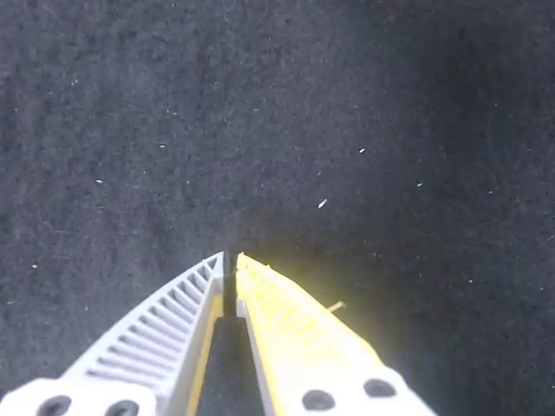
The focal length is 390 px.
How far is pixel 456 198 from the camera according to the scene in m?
0.140

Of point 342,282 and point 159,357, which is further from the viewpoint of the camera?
point 342,282

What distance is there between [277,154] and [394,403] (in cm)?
8.8

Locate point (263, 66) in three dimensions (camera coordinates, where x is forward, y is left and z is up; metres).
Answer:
(0.142, 0.002, 0.049)

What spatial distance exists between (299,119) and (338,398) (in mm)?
95

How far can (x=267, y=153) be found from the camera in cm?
13.9

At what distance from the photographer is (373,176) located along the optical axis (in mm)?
140

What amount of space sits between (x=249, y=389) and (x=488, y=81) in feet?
0.452

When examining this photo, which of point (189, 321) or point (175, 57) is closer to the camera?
point (189, 321)

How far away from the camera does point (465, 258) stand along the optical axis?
13.8 cm

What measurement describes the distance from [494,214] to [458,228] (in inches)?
0.55

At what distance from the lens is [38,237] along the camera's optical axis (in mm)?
135

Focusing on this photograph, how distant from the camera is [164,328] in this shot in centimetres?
9.2

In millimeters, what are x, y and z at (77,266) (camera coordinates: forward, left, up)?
(134, 65, -22)

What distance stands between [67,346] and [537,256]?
0.164 metres

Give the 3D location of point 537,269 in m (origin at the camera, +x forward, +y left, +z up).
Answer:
(0.137, -0.094, -0.023)

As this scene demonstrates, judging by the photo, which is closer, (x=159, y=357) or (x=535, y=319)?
(x=159, y=357)

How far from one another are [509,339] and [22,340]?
0.165m

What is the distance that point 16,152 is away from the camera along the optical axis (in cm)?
13.7

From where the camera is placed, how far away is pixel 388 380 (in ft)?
0.249

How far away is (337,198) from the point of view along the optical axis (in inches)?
5.47
